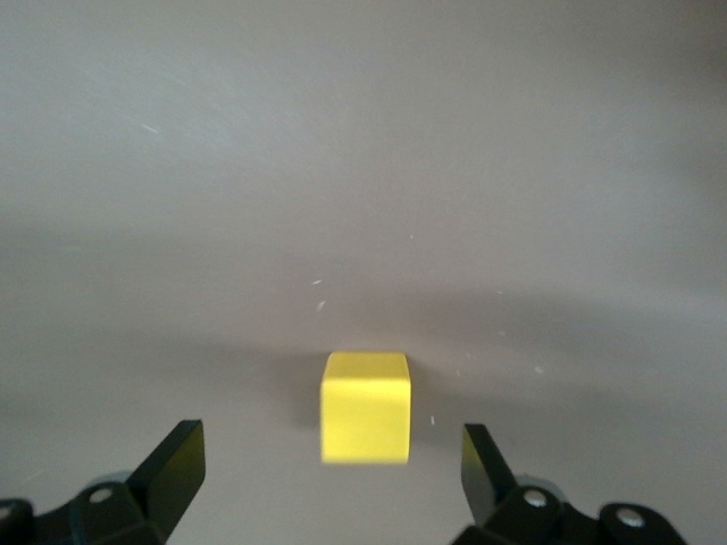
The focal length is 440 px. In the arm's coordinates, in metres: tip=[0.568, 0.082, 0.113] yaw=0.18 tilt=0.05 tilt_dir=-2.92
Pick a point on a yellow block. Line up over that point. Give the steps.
Yellow block: pixel (367, 385)
Going straight down, the gripper lands at: (357, 343)
Error right in the image ≈ 0.009 m
Error up in the image ≈ -0.009 m
Image right, in the arm's axes = (cos(yaw), sin(yaw)) = (cos(0.18), sin(0.18)) = (0.984, 0.179)
Image up, in the arm's axes = (-sin(yaw), cos(yaw)) = (-0.179, 0.984)
Move = error right × image right + error up × image up = 0.009 × (0.984, 0.179) + (-0.009) × (-0.179, 0.984) = (0.010, -0.007) m
Goal = tip + move = (0.568, 0.082) + (0.010, -0.007) = (0.578, 0.075) m
Length of the move = √(0.010² + (-0.007)²) = 0.012 m
Already lined up (within 0.02 m)? 0.012 < 0.02, so yes
